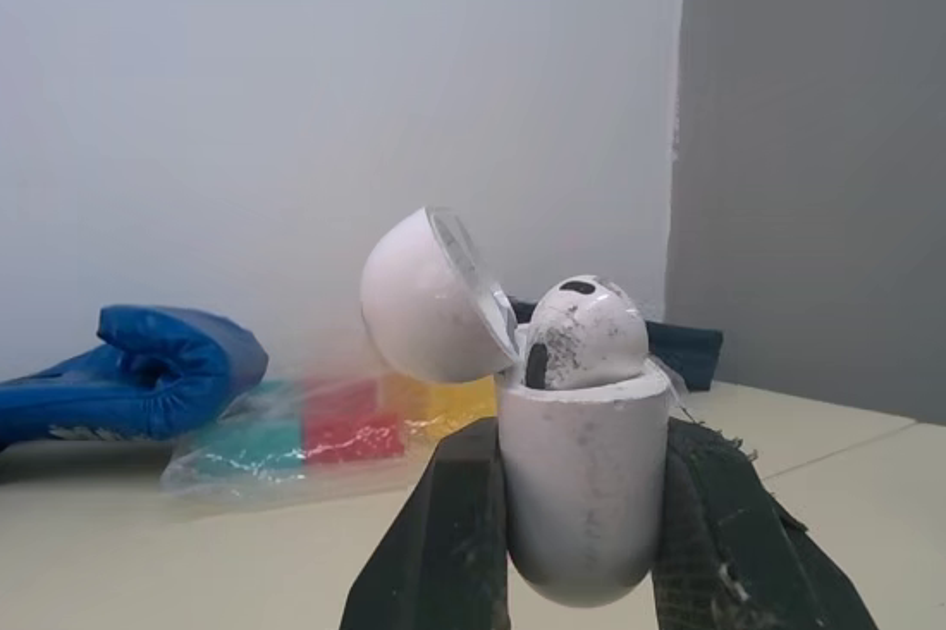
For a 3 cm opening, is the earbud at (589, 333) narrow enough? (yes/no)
Yes.
